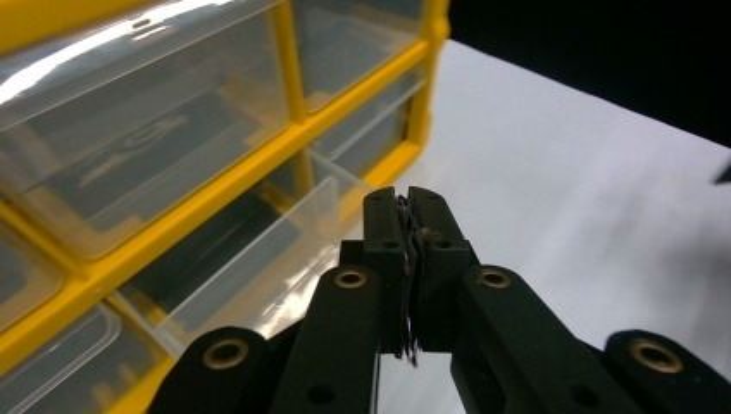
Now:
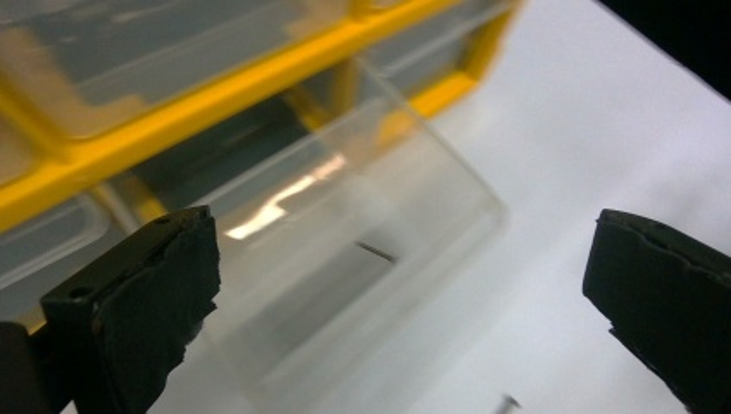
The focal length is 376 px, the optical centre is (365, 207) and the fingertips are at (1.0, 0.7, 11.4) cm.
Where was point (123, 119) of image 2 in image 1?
[128, 236]
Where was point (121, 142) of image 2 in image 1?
[127, 254]
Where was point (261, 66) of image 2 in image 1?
[231, 173]
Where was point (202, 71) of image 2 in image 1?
[185, 186]
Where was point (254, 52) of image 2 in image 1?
[223, 164]
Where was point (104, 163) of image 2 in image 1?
[115, 274]
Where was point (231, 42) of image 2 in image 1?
[205, 160]
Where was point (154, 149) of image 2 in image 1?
[154, 255]
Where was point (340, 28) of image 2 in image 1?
[287, 131]
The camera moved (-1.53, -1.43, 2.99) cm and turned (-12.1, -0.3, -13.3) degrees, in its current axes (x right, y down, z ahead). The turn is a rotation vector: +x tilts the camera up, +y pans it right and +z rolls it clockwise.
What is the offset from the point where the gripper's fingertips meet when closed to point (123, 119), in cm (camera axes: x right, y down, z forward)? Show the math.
Match in image 1: (128, 236)
Lens distortion: small
Corrected for the turn = (128, 236) rotated by (12.1, 0.3, 13.3) degrees = (135, 101)
Parallax in y = 101 − 119 = -18 px
Pixels from centre = 101 − 207 = -106 px
Depth = (focal length × move down − pixels from centre × move ahead) / parallax = (376 × (-1.43) − (-106) × 2.99) / (-18) = (-537.68 − (-316.94)) / (-18) = -220.74 / (-18) = 12.3 cm
Right of the camera = (x − centre x) × depth / focal length = (123 − 365) × 12.3 / 376 = -7.9 cm
Down from the camera = (y − centre y) × depth / focal length = (119 − 207) × 12.3 / 376 = -2.9 cm
Offset = (right, down, depth) − fingertips = (-7.9, -2.9, 12.3) − (1.0, 0.7, 11.4) = (-8.9, -3.6, 0.9) cm
Between the fingers? no
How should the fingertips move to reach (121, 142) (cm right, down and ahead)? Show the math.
Match in image 1: (127, 254)
Lens distortion: small
Corrected for the turn = (127, 254) rotated by (12.1, 0.3, 13.3) degrees = (132, 119)
Parallax in y = 119 − 142 = -23 px
Pixels from centre = 119 − 207 = -88 px
Depth = (focal length × move down − pixels from centre × move ahead) / parallax = (376 × (-1.43) − (-88) × 2.99) / (-23) = (-537.68 − (-263.12)) / (-23) = -274.56 / (-23) = 11.9 cm
Right of the camera = (x − centre x) × depth / focal length = (121 − 365) × 11.9 / 376 = -7.7 cm
Down from the camera = (y − centre y) × depth / focal length = (142 − 207) × 11.9 / 376 = -2.1 cm
Offset = (right, down, depth) − fingertips = (-7.7, -2.1, 11.9) − (1.0, 0.7, 11.4) = (-8.7, -2.8, 0.5) cm
Between the fingers? no
